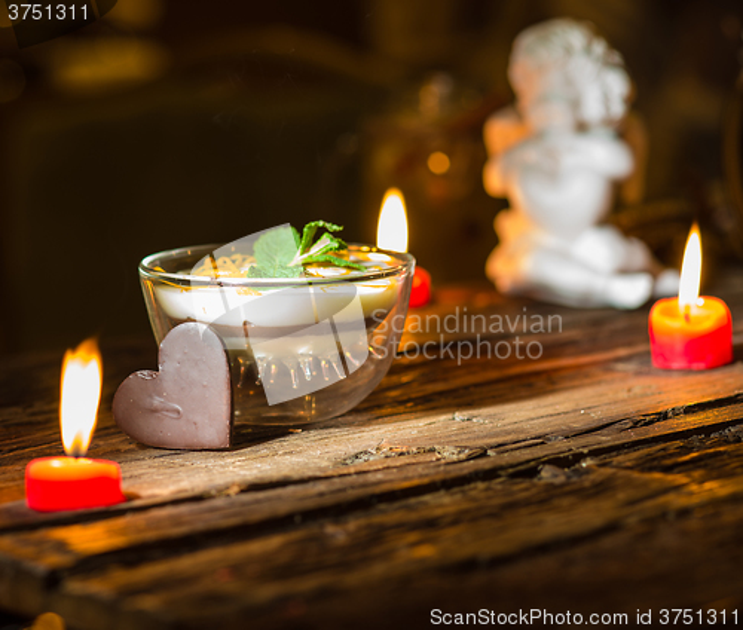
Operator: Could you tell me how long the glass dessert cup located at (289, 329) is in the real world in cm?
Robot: 8.8
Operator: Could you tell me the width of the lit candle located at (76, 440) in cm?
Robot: 2.6
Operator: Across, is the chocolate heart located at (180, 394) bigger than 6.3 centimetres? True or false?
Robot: False.
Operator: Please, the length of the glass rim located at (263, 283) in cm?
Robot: 9.8
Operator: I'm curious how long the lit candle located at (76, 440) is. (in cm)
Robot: 5.3
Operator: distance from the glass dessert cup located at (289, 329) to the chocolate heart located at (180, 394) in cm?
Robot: 4.4
